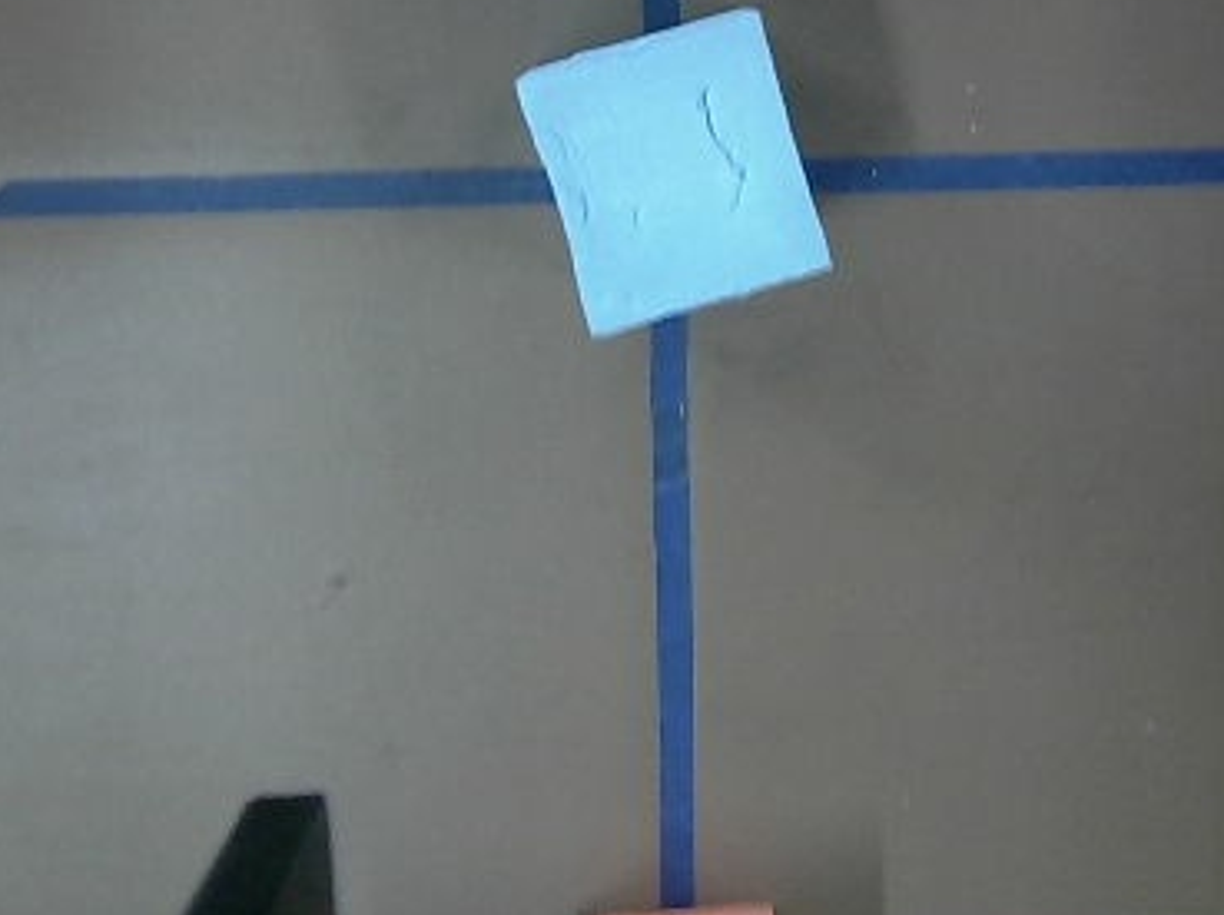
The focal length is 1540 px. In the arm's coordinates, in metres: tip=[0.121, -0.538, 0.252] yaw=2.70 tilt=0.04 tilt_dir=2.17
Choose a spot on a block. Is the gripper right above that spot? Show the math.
Block: at (665, 140)
Going straight down, the gripper lands at: (687, 351)
Error right in the image ≈ -0.006 m
Error up in the image ≈ 0.060 m
Image right, in the arm's axes = (cos(yaw), sin(yaw)) = (cos(2.70), sin(2.70)) = (-0.904, 0.427)
Image up, in the arm's axes = (-sin(yaw), cos(yaw)) = (-0.427, -0.904)
Move = error right × image right + error up × image up = -0.006 × (-0.904, 0.427) + 0.060 × (-0.427, -0.904) = (-0.020, -0.057) m
Target = tip + move = (0.121, -0.538) + (-0.020, -0.057) = (0.101, -0.595) m
Length of the move = √((-0.020)² + (-0.057)²) = 0.060 m
Lined up (within 0.02 m)? 0.060 ≥ 0.02, so no
